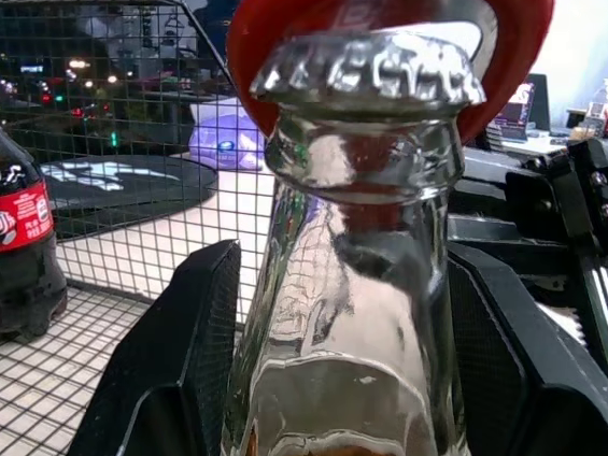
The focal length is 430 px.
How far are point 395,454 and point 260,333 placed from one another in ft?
0.107

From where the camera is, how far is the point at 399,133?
0.069 m

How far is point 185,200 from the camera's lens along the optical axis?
1.645ft

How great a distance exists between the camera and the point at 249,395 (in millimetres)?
84

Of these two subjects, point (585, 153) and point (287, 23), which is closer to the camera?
point (287, 23)

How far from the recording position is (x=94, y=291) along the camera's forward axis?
0.325m

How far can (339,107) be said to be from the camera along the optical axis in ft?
0.217

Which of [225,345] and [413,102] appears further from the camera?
[225,345]

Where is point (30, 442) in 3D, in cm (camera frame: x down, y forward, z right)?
(10.2, 19.7, -12.9)

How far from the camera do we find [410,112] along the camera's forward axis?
66mm

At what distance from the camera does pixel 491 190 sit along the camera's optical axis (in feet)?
0.452

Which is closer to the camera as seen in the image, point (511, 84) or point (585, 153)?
point (511, 84)

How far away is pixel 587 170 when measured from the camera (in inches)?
5.07

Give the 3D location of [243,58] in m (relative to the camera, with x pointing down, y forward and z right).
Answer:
(-0.029, 0.073, -0.010)

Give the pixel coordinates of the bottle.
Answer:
(352, 321)

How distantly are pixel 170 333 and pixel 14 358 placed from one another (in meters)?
0.246
